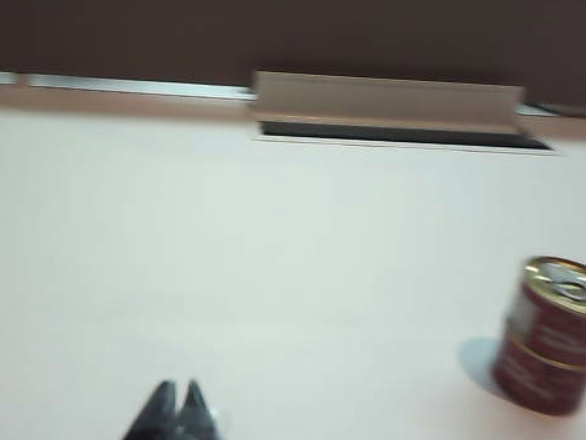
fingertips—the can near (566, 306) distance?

27.6 centimetres

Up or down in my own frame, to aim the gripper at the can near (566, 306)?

down

